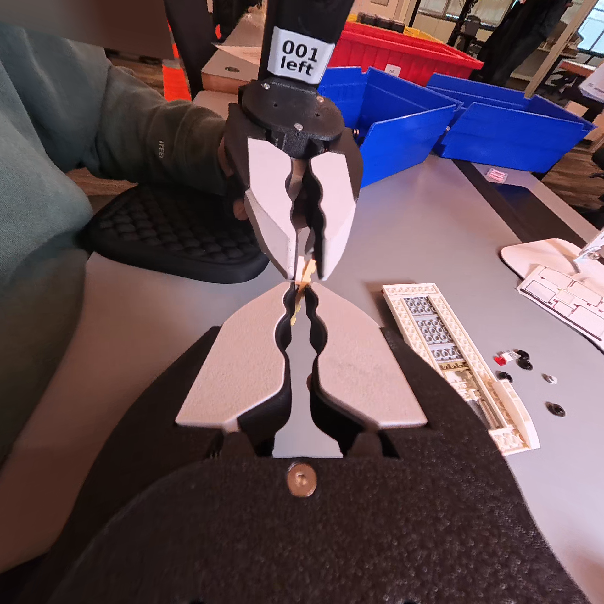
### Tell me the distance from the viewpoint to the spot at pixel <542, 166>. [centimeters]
Around 57.5 centimeters

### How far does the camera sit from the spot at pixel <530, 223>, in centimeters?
Around 43.3 centimeters

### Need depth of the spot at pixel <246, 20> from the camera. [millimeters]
Around 1066 millimeters

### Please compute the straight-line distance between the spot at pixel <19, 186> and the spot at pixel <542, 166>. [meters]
Around 0.866 meters

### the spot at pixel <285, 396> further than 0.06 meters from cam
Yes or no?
Yes

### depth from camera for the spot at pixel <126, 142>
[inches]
Around 10.8 inches

